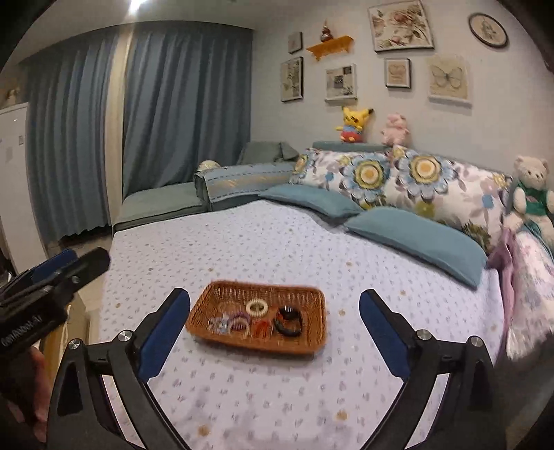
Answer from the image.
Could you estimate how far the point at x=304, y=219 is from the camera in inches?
The distance from the camera to the point at x=304, y=219 is 40.8 inches.
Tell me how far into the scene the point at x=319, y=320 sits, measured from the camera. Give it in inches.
In this image, the depth of the point at x=319, y=320 is roughly 16.1 inches.
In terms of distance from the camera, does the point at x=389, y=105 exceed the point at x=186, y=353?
Yes.
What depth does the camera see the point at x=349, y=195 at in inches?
The distance between the camera and the point at x=349, y=195 comes out to 43.0 inches.
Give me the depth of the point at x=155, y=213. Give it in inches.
The photo places the point at x=155, y=213 at a depth of 52.1 inches.
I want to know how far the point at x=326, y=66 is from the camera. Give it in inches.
The camera sees the point at x=326, y=66 at a depth of 52.4 inches.
